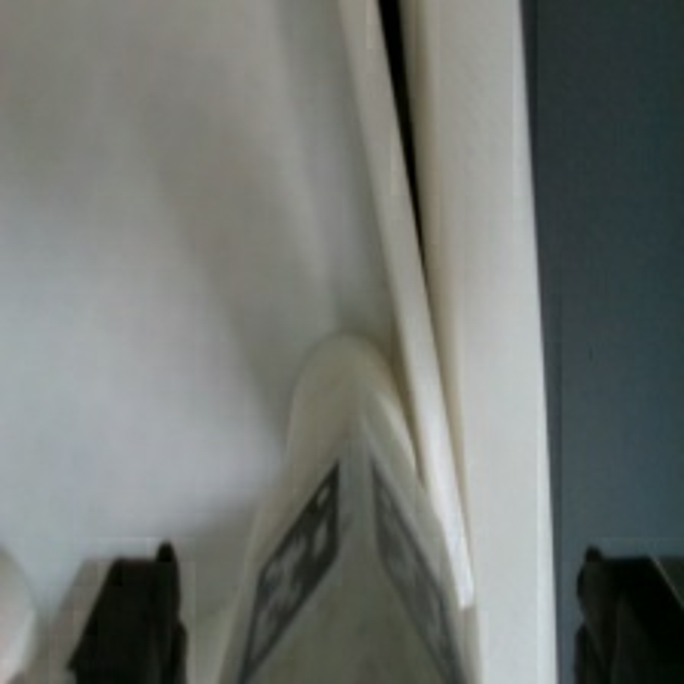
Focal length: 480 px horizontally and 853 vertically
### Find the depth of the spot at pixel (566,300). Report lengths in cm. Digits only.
14.4

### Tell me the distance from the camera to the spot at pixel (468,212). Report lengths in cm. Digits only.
11.1

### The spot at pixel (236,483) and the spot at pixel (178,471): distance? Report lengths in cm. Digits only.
1.7

